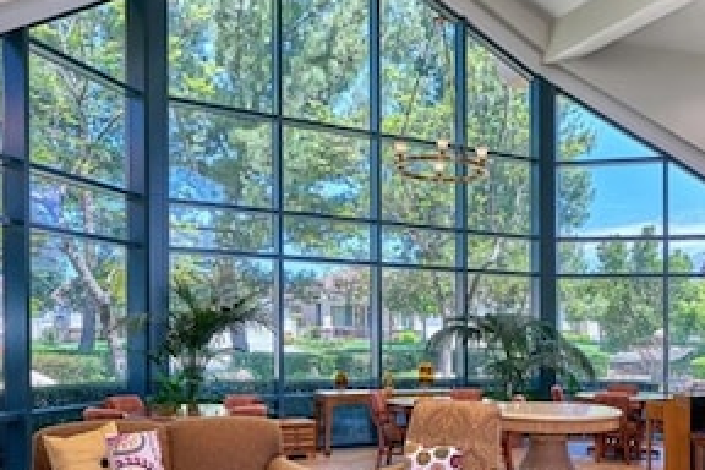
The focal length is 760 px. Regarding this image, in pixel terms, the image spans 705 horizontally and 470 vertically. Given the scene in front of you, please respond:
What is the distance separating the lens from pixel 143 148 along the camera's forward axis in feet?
27.3

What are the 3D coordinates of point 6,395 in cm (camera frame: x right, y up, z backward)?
(-281, -137, -681)

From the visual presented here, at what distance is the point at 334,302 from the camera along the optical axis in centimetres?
939

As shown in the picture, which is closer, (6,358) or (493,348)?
(6,358)

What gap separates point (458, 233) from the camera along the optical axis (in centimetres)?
1002

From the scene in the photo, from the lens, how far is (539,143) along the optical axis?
1030 centimetres

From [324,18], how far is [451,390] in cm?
464

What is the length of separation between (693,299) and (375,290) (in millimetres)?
4178

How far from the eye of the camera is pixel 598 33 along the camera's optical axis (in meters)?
9.06

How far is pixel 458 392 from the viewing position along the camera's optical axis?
8.16 meters

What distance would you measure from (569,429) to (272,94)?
237 inches

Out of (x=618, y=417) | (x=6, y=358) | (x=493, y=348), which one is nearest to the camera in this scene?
(x=618, y=417)

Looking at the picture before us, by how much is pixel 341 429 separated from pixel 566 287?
3.60 metres

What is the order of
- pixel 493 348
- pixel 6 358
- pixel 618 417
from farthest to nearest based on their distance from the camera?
pixel 493 348, pixel 6 358, pixel 618 417

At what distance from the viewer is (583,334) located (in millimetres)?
9990

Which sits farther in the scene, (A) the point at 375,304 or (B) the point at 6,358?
(A) the point at 375,304

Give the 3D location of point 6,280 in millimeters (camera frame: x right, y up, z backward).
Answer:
(-2776, -425, -6897)

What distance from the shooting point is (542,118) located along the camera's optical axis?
10.3 meters

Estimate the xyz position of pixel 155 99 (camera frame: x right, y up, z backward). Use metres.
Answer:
(-1.89, 1.30, -8.40)

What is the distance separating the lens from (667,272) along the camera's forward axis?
9.58m

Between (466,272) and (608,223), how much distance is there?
2.05 meters

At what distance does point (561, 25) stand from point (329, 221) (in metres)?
3.96

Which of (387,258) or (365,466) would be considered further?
(387,258)
